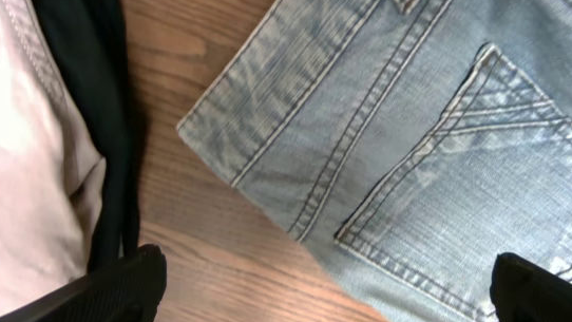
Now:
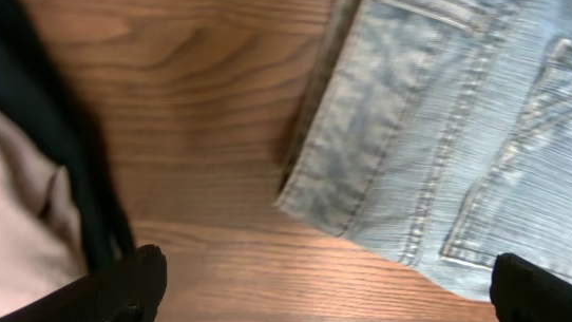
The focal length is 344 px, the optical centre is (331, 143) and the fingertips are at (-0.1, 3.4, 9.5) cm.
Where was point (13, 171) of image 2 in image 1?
[65, 153]
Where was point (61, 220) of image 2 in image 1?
[87, 207]
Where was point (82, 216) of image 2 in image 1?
[103, 210]
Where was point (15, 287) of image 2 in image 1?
[24, 261]
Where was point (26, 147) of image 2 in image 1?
[84, 133]
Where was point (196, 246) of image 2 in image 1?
[197, 262]
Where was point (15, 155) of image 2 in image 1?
[73, 139]
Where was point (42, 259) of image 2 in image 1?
[61, 240]
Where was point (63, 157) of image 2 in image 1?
[108, 150]
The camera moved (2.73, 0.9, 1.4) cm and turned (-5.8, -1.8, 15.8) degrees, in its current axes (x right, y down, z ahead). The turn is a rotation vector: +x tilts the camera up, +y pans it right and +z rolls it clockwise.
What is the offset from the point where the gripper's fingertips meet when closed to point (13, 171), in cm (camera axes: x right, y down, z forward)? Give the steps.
Match in image 1: (65, 153)
Lens distortion: small
With the camera's turn undone = (65, 153) rotated by (5.8, 1.8, -15.8) degrees = (91, 187)
Parallax in x = 91 − 13 = 78 px
Pixels from centre = 91 − 331 = -240 px
Depth = (focal length × move right − pixels from centre × move ahead) / parallax = (344 × 2.73 − (-240) × 1.4) / 78 = (939.12 − (-336)) / 78 = 1275.12 / 78 = 16.3 cm
Right of the camera ≈ -15.3 cm
Down from the camera ≈ 1.3 cm
From the fingertips = (right, down, depth) − fingertips = (-15.3, 1.3, 16.3) − (-0.1, 3.4, 9.5) = (-15.2, -2.1, 6.8) cm
Between the fingers? no
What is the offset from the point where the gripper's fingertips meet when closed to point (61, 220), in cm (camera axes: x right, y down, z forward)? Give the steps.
Match in image 1: (87, 207)
Lens distortion: small
With the camera's turn undone = (87, 207) rotated by (5.8, 1.8, -15.8) degrees = (129, 231)
Parallax in x = 129 − 61 = 68 px
Pixels from centre = 129 − 331 = -202 px
Depth = (focal length × move right − pixels from centre × move ahead) / parallax = (344 × 2.73 − (-202) × 1.4) / 68 = (939.12 − (-282.8)) / 68 = 1221.92 / 68 = 18.0 cm
Right of the camera ≈ -14.4 cm
Down from the camera ≈ 4.0 cm
From the fingertips = (right, down, depth) − fingertips = (-14.4, 4.0, 18.0) − (-0.1, 3.4, 9.5) = (-14.3, 0.6, 8.5) cm
Between the fingers? no
